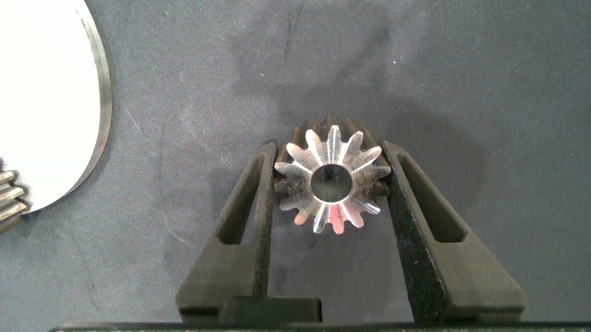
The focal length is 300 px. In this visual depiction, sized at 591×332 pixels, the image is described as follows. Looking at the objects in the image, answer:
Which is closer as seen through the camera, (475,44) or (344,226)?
(475,44)

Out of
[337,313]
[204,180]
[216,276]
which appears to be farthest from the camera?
[337,313]

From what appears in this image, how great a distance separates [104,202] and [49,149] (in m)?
0.033

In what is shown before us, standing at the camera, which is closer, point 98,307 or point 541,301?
point 541,301

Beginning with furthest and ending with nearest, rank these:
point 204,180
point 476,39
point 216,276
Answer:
point 204,180, point 476,39, point 216,276

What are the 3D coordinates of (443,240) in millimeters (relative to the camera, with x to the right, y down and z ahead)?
(41, 21, 84)

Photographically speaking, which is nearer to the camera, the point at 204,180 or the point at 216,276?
the point at 216,276

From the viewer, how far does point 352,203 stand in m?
0.109

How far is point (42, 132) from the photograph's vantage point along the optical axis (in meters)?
0.125

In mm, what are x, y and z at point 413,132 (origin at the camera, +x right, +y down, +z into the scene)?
(47, -14, 123)

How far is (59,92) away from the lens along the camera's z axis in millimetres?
119

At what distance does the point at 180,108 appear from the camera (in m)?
0.127

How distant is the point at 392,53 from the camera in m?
0.114

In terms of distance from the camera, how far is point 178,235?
14.9cm

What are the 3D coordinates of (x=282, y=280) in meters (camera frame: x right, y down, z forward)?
(-0.009, 0.059, 0.154)

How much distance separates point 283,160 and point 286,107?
25 mm

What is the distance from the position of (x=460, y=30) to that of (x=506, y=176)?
6.4 centimetres

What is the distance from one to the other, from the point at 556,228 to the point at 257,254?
13.9 centimetres

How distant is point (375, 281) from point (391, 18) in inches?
4.71

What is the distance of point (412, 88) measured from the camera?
4.62 inches

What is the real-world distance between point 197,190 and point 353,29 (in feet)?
0.316

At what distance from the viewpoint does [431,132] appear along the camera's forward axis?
0.122 meters

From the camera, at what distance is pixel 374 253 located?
0.475ft
